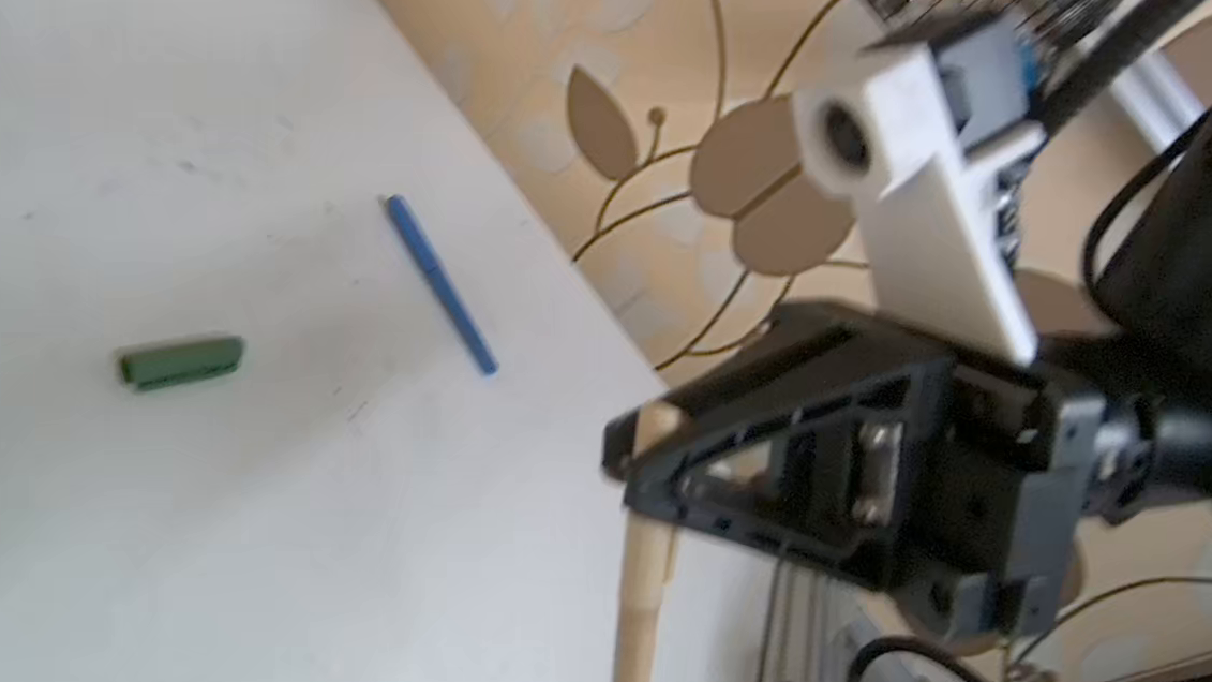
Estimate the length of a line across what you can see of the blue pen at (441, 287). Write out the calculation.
Real size: about 13.8 cm
Edge pixels: (389, 195), (491, 374)
Size in the image = sqrt((491 - 389)^2 + (374 - 195)^2) = 206 px
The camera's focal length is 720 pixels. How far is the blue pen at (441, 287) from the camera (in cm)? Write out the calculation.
Depth = focal length * real size / size in the image = 720 * 13.8 / 206 = 48.2 cm
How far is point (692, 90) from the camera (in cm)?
65.2
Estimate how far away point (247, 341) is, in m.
0.368
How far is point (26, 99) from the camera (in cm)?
35.3
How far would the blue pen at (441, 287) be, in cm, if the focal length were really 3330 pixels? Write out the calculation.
Depth = focal length * real size / size in the image = 3330 * 13.8 / 206 = 223.1 cm
